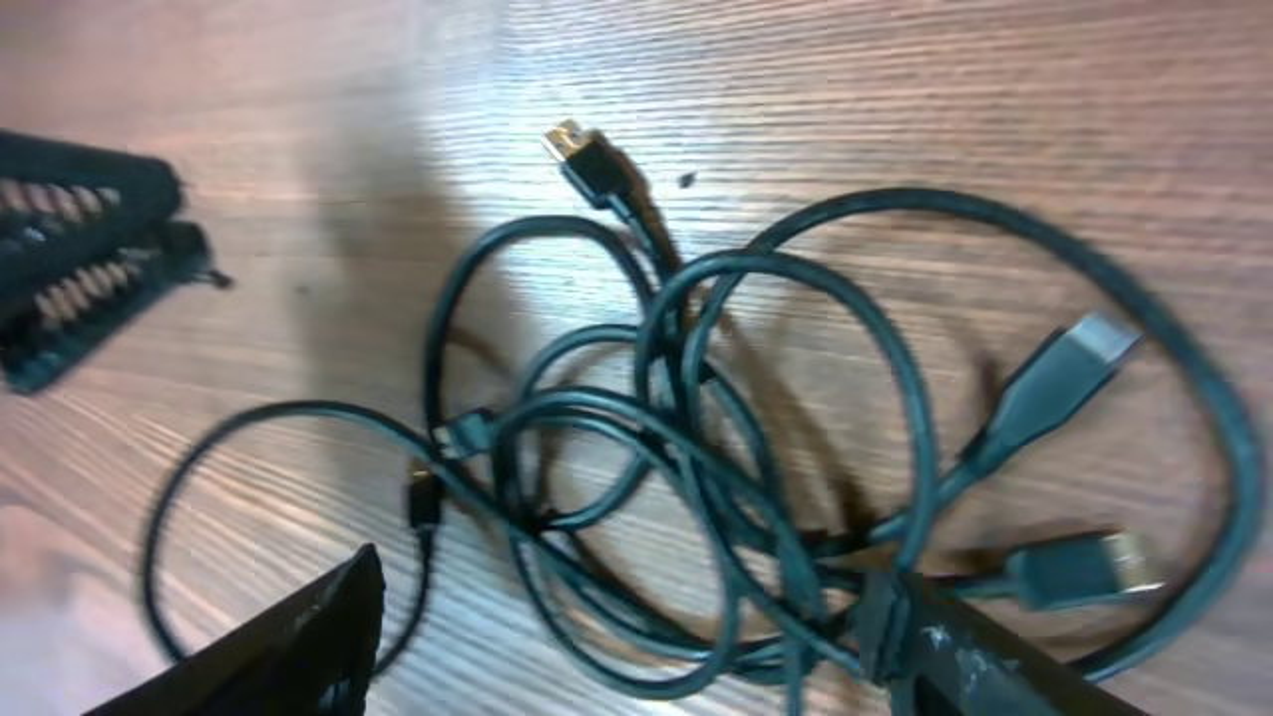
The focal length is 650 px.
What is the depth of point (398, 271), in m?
0.258
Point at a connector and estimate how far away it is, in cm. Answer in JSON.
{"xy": [589, 160], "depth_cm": 20.5}
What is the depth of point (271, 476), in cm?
30.4
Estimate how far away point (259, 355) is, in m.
0.305
